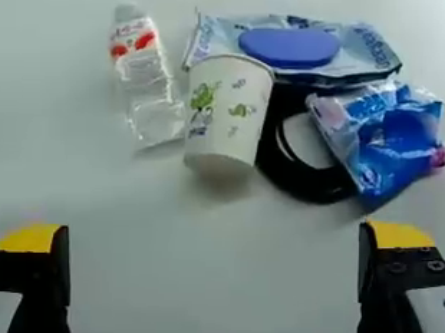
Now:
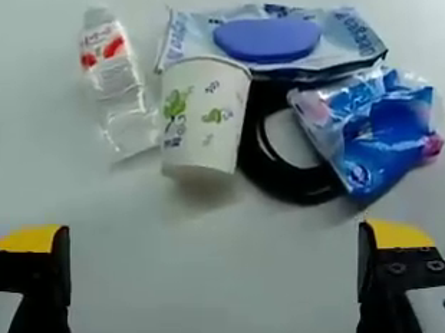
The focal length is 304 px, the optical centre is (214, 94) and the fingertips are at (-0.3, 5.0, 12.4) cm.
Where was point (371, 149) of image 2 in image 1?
[382, 155]
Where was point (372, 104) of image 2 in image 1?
[385, 111]
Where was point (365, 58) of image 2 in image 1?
[380, 70]
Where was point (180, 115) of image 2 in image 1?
[207, 107]
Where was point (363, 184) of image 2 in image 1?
[374, 186]
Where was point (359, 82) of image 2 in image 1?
[373, 93]
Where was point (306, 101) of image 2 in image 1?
[324, 105]
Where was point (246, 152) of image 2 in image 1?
[264, 151]
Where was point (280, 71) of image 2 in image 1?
[301, 75]
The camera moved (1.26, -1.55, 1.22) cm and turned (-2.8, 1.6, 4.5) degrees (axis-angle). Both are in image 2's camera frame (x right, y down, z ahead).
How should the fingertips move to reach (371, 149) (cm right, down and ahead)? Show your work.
Match in image 1: (382, 155)
Lens distortion: large, but it mostly cancels out here
With the camera's turn undone = (382, 155) rotated by (2.8, -1.6, -4.5) degrees = (373, 126)
Disparity in y = 126 - 149 = -23 px
Pixels from centre = 126 - 94 = 32 px
Depth = (focal length × move down - pixels from centre × move ahead) / disparity = (304 × (-1.55) - 32 × 1.22) / (-23) = (-471.2 - 39.04) / (-23) = -510.24 / (-23) = 22.2 cm
Right of the camera ≈ 12.9 cm
Down from the camera ≈ 4.6 cm
From the fingertips = (right, down, depth) - fingertips = (12.9, 4.6, 22.2) - (-0.3, 5.0, 12.4) = (13.2, -0.4, 9.8) cm
Is that point where the fingertips would close? no
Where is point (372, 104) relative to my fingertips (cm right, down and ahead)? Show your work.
Match in image 1: (385, 111)
Lens distortion: large, but it mostly cancels out here
With the camera's turn undone = (385, 111) rotated by (2.8, -1.6, -4.5) degrees = (374, 83)
Disparity in y = 83 - 104 = -21 px
Pixels from centre = 83 - 94 = -11 px
Depth = (focal length × move down - pixels from centre × move ahead) / disparity = (304 × (-1.55) - (-11) × 1.22) / (-21) = (-471.2 - (-13.42)) / (-21) = -457.78 / (-21) = 21.8 cm
Right of the camera ≈ 12.6 cm
Down from the camera ≈ 0.8 cm
From the fingertips = (right, down, depth) - fingertips = (12.6, 0.8, 21.8) - (-0.3, 5.0, 12.4) = (12.9, -4.2, 9.4) cm
Is that point where the fingertips would close? no
